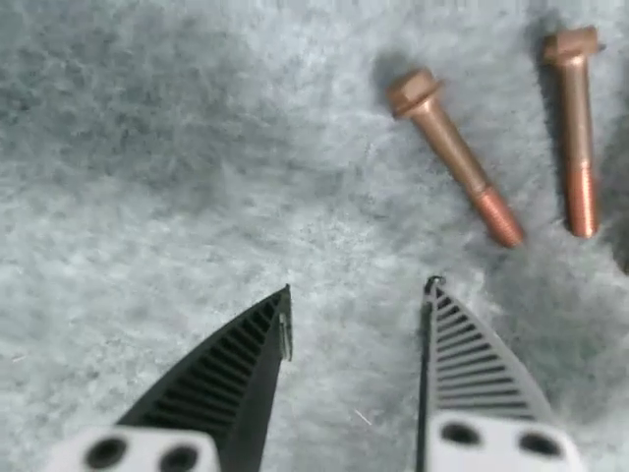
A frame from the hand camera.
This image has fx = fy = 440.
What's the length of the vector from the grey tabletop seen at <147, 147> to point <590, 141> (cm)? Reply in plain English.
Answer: In the real scene, the grey tabletop seen at <147, 147> and point <590, 141> are separated by 16 cm, point to point.
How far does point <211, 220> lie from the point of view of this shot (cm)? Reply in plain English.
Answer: Relative to the camera, point <211, 220> sits at a depth of 17 cm.
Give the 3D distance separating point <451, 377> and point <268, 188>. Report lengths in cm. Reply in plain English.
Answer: Measured point to point, point <451, 377> and point <268, 188> are 10 cm apart.
